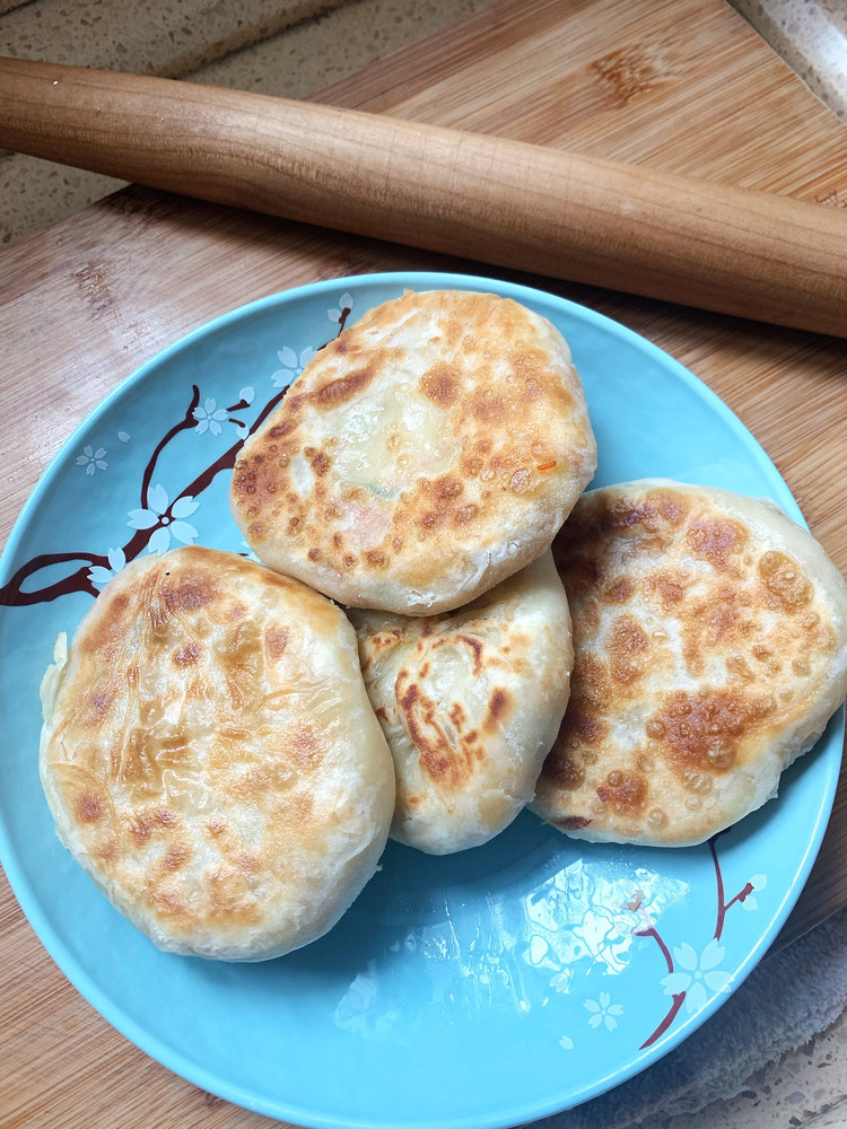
What distance is the pan-fried pastry located at (217, 756) from the camera at? A rough figure will do.
Answer: 37 cm
What distance is the spot at (209, 186) from the camera at? A rough figure will do.
Answer: 46 cm
What distance is the spot at (813, 470) from the camera at? A rough figure will do.
Answer: 43 cm
What distance is the spot at (722, 963) from the camera at? A rough figure will do.
Answer: 38 cm
